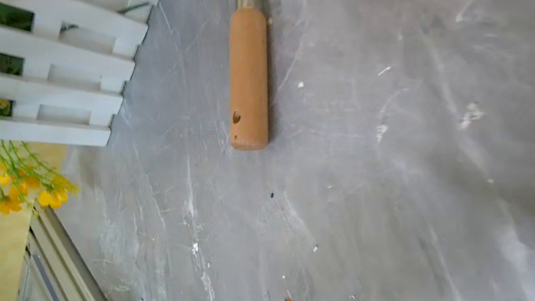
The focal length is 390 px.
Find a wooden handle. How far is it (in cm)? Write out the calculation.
Pixel: (249, 20)
Opposite edges: (249, 7), (249, 150)
Size in pixels = 150 - 7 = 143 px
True size ≈ 8.4 cm
Distance = focal length · true size / size in pixels = 390 · 8.4 / 143 = 22.9 cm
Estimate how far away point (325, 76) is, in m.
0.223
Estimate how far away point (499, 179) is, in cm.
16.3
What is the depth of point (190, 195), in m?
0.303
